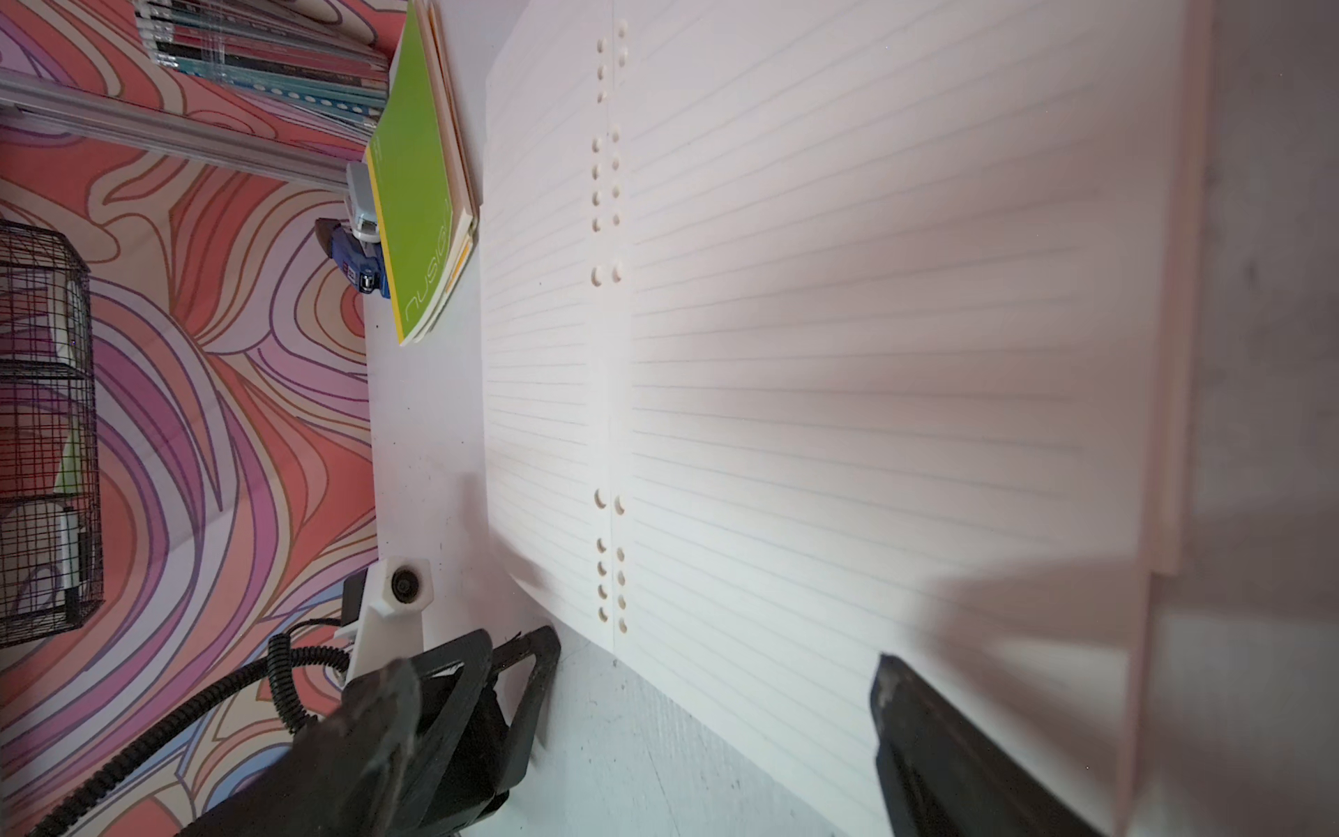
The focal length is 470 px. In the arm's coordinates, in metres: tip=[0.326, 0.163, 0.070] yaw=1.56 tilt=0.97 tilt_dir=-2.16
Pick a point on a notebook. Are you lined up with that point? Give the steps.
Notebook: pixel (839, 224)
Spot straight below the gripper: (809, 615)
Gap right in the image ~ 0.012 m
Gap up in the image ~ 0.096 m
Image right, in the arm's axes = (cos(yaw), sin(yaw)) = (cos(1.56), sin(1.56)) = (0.011, 1.000)
Image up, in the arm's axes = (-sin(yaw), cos(yaw)) = (-1.000, 0.011)
Move = gap right * image right + gap up * image up = 0.012 * (0.011, 1.000) + 0.096 * (-1.000, 0.011) = (-0.096, 0.013) m
New position = tip + move = (0.326, 0.163) + (-0.096, 0.013) = (0.230, 0.176) m
Distance to move = sqrt((-0.096)**2 + 0.013**2) = 0.097 m
Lined up (within 0.02 m)? 0.097 >= 0.02, so no
